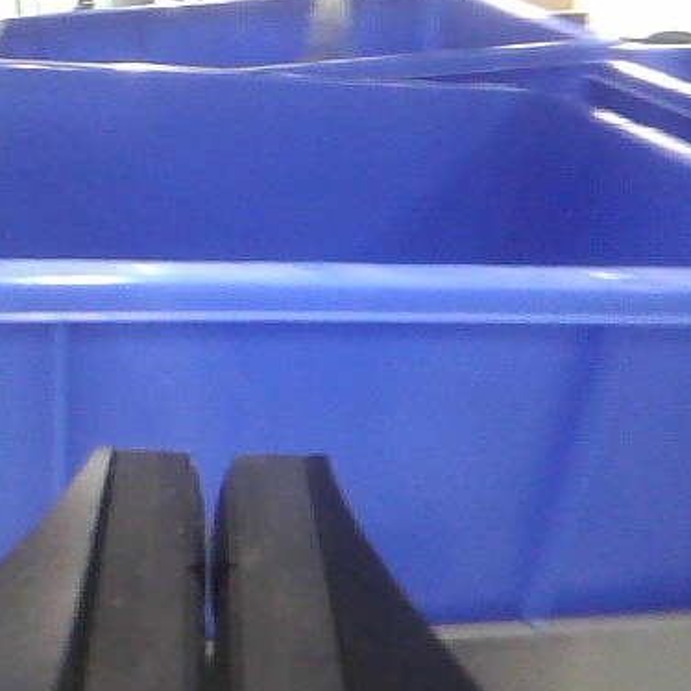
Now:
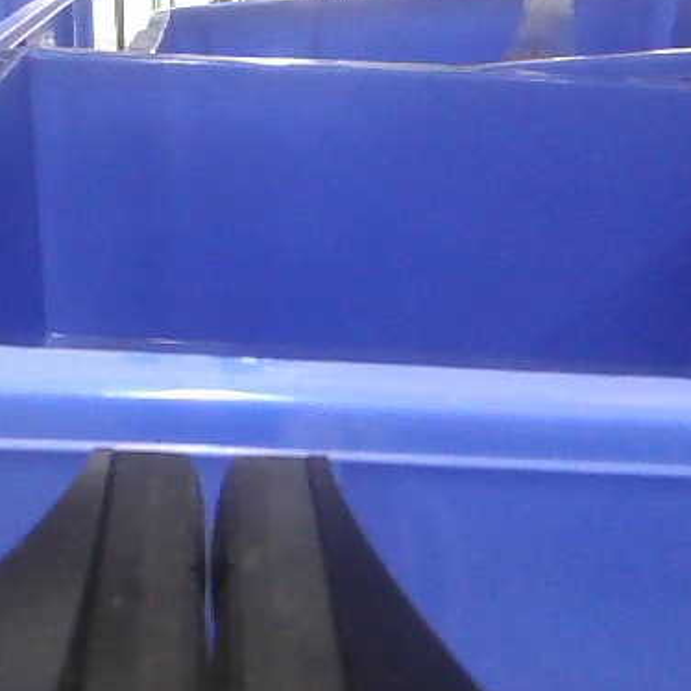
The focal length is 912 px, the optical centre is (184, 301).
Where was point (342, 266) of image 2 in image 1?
[145, 235]
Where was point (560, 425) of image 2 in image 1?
[191, 289]
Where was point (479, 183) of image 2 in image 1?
[251, 163]
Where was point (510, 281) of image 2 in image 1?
[282, 243]
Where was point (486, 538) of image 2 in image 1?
[164, 374]
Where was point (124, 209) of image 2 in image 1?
out of view
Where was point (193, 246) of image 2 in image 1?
[18, 222]
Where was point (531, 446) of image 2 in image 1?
[174, 304]
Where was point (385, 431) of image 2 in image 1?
[81, 297]
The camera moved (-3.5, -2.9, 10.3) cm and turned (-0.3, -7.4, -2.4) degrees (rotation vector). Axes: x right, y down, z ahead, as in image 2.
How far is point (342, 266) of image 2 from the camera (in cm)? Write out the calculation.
In image 1: (145, 235)
Lens distortion: small
With the camera's turn undone = (145, 235) rotated by (0.3, 7.4, 2.4) degrees = (266, 231)
Parallax in x = 266 − 342 = -76 px
Pixels from centre = 266 − 184 = 82 px
Depth = (focal length × move right − pixels from centre × move ahead) ÷ parallax = (912 × (-3.5) − 82 × 10.3) ÷ (-76) = (-3192 − 844.6) ÷ (-76) = -4036.6 ÷ (-76) = 53.1 cm
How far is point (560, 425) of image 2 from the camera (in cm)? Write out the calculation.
In image 1: (191, 289)
Lens distortion: small
With the camera's turn undone = (191, 289) rotated by (0.3, 7.4, 2.4) degrees = (310, 287)
Parallax in x = 310 − 560 = -250 px
Pixels from centre = 310 − 184 = 126 px
Depth = (focal length × move right − pixels from centre × move ahead) ÷ parallax = (912 × (-3.5) − 126 × 10.3) ÷ (-250) = (-3192 − 1297.8) ÷ (-250) = -4489.8 ÷ (-250) = 18.0 cm
